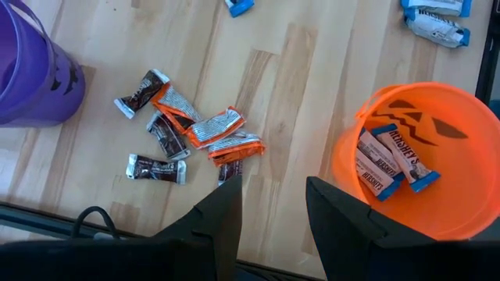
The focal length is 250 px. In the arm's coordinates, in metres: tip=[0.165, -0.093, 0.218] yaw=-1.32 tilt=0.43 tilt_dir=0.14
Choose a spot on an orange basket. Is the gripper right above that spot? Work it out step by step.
Orange basket: pixel (457, 183)
Going straight down, the gripper lands at: (251, 170)
Gap right in the picture ~ 0.221 m
Gap up in the picture ~ -0.013 m
Picture right, in the arm's axes = (cos(yaw), sin(yaw)) = (cos(-1.32), sin(-1.32)) = (0.248, -0.969)
Picture up, in the arm's axes = (-sin(yaw), cos(yaw)) = (0.969, 0.248)
Move = gap right * picture right + gap up * picture up = 0.221 * (0.248, -0.969) + (-0.013) * (0.969, 0.248) = (0.042, -0.217) m
Target = tip + move = (0.165, -0.093) + (0.042, -0.217) = (0.207, -0.310) m
Length of the move = sqrt(0.042**2 + (-0.217)**2) = 0.221 m
Lined up (within 0.02 m)? 0.221 >= 0.02, so no
